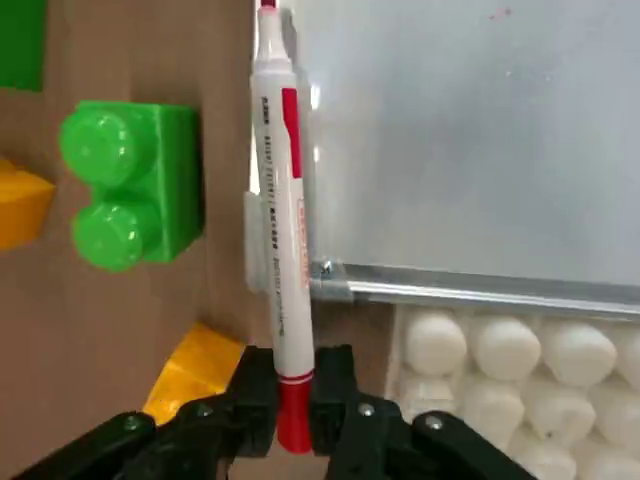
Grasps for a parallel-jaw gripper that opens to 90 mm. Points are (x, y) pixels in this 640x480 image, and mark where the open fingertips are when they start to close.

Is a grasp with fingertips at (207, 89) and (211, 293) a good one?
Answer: No

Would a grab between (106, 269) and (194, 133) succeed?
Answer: No

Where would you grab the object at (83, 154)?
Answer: [[79, 182], [207, 176]]

